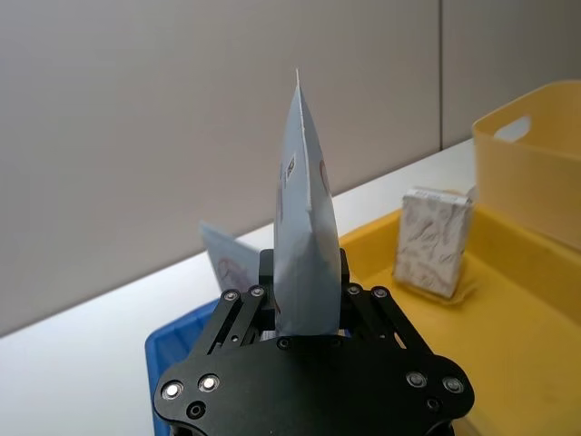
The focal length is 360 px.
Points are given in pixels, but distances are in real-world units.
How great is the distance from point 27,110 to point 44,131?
0.024m

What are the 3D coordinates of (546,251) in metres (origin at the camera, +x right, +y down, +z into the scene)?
(0.242, 0.030, 0.332)

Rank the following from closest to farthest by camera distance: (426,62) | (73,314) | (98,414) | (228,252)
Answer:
(228,252) → (98,414) → (73,314) → (426,62)

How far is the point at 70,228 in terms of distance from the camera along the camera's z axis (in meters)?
0.429

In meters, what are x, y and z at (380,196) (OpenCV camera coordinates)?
(0.150, -0.037, 0.589)

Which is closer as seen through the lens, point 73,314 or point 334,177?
point 73,314

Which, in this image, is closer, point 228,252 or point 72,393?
point 228,252

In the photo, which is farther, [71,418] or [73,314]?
[73,314]

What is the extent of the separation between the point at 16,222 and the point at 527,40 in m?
0.833

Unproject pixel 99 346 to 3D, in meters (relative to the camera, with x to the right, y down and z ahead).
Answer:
(-0.233, 0.156, 0.434)

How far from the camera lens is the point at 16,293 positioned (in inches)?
16.95

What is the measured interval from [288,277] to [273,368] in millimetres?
29

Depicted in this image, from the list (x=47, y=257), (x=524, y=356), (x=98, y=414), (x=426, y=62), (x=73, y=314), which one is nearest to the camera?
(x=524, y=356)

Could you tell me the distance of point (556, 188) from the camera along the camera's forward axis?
0.373 metres

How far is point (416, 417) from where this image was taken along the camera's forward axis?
9.3 cm

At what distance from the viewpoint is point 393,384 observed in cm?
10.3

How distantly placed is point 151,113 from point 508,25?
599 mm

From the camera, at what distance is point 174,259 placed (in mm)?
515

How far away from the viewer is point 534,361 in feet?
1.038

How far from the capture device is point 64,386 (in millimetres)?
394

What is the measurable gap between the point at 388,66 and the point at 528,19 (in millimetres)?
293

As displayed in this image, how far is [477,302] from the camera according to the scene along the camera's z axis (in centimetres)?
37.6

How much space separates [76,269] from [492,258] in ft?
1.650
